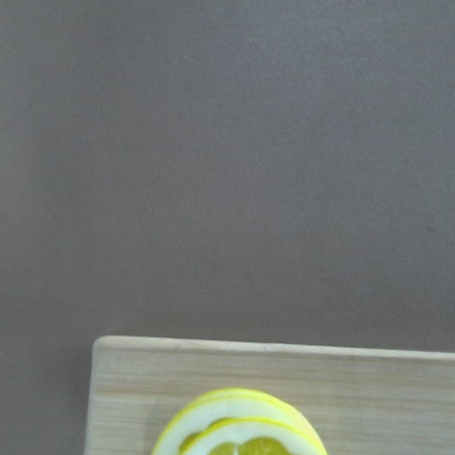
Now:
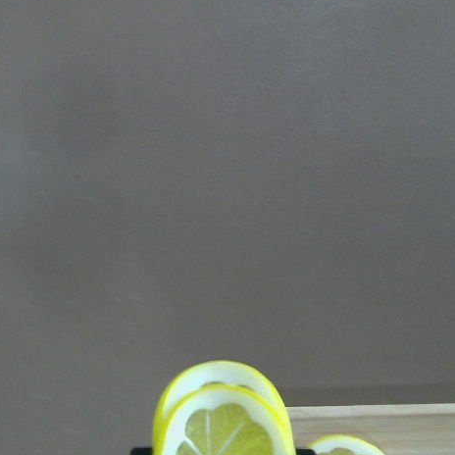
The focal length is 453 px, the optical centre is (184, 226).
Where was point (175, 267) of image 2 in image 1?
[44, 130]
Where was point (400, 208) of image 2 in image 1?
[369, 73]
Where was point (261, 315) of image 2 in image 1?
[156, 205]
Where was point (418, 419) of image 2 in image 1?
[367, 365]
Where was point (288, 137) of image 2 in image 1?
out of view
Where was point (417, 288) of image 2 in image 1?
[382, 184]
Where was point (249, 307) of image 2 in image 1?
[141, 193]
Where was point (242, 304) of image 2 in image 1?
[131, 188]
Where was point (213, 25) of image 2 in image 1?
out of view
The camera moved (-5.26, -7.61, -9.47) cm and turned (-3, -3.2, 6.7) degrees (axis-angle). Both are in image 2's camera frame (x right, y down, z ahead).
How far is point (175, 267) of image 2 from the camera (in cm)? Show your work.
Same point in image 1: (44, 130)
Lens distortion: small
Corrected for the turn = (44, 130) rotated by (3, 3.2, -6.7) degrees = (58, 122)
Shift in y = 122 − 267 = -145 px
Pixels from centre = 122 − 226 = -104 px
Depth = (focal length × move down − pixels from centre × move ahead) / shift = (453 × (-7.61) − (-104) × (-9.47)) / (-145) = (-3447.33 − 984.88) / (-145) = -4432.21 / (-145) = 30.6 cm
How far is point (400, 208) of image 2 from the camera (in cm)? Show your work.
Same point in image 1: (369, 73)
Lens distortion: small
Corrected for the turn = (369, 73) rotated by (3, 3.2, -6.7) degrees = (382, 19)
Shift in y = 19 − 208 = -189 px
Pixels from centre = 19 − 226 = -207 px
Depth = (focal length × move down − pixels from centre × move ahead) / shift = (453 × (-7.61) − (-207) × (-9.47)) / (-189) = (-3447.33 − 1960.29) / (-189) = -5407.62 / (-189) = 28.6 cm
